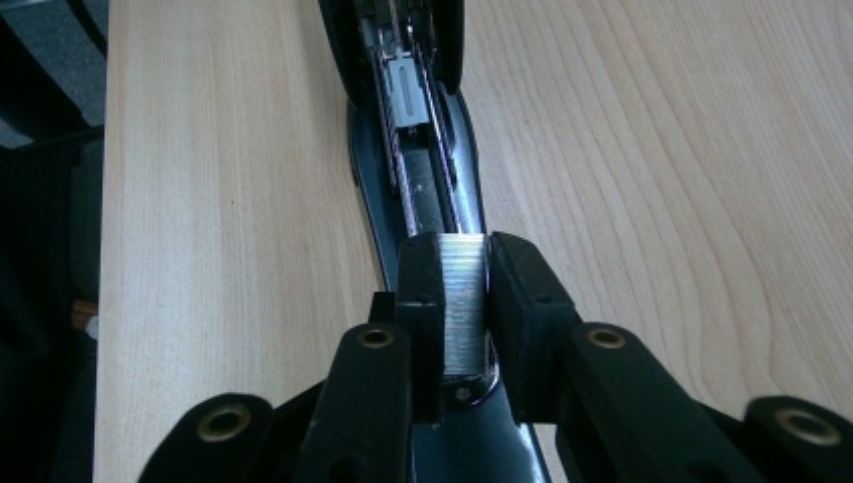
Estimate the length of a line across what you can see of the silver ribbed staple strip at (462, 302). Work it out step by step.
Real size: about 3.4 cm
Edge pixels: (462, 234), (462, 373)
Apparent size = 373 - 234 = 139 px
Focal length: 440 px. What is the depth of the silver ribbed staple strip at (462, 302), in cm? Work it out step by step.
Depth = focal length * real size / apparent size = 440 * 3.4 / 139 = 10.8 cm
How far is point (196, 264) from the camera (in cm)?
18.1
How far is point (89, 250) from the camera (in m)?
0.255
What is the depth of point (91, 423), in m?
0.223
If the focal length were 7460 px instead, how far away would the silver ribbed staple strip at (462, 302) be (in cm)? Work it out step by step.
Depth = focal length * real size / apparent size = 7460 * 3.4 / 139 = 182.5 cm
